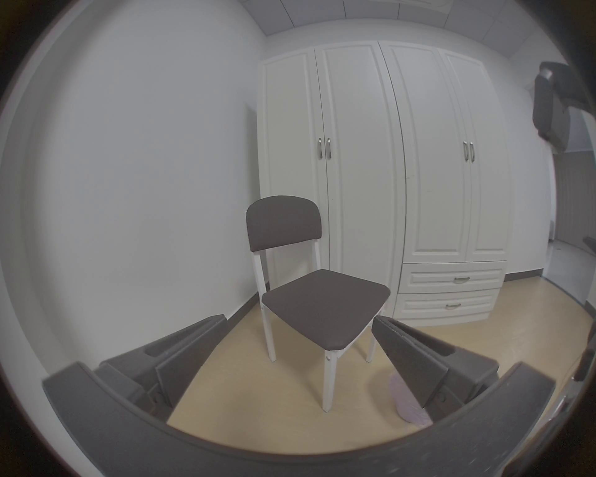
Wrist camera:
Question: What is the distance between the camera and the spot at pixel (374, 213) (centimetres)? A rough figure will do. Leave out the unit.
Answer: 76

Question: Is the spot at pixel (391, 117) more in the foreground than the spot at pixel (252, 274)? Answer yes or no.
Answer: Yes.

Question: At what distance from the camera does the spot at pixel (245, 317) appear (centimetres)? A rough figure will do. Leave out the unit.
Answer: 108

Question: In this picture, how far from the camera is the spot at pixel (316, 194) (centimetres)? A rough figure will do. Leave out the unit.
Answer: 83

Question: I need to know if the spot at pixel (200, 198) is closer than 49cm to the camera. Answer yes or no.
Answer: No.

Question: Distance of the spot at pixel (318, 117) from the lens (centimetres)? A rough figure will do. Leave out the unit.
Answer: 73

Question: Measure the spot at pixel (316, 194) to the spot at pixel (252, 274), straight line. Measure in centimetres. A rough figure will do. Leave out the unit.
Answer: 78

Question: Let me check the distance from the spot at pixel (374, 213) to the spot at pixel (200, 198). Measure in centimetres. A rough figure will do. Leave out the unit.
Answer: 90

